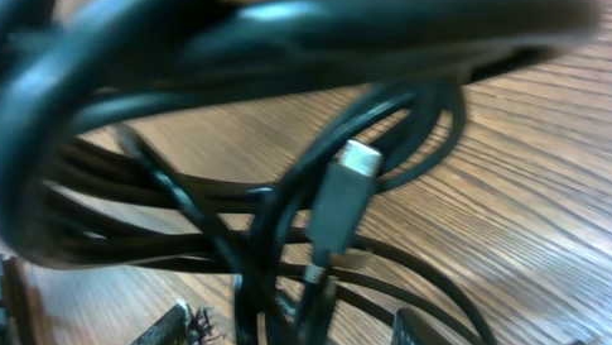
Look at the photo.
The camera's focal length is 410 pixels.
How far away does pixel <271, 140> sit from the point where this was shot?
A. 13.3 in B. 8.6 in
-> A. 13.3 in
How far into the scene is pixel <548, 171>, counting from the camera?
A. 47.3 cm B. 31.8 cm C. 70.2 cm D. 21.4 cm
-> D. 21.4 cm
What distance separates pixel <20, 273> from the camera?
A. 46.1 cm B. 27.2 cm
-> A. 46.1 cm
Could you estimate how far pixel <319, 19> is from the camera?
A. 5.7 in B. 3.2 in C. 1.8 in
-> C. 1.8 in
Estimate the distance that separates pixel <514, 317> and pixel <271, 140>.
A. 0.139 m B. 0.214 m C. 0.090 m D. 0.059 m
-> B. 0.214 m
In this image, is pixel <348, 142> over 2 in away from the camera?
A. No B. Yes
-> B. Yes
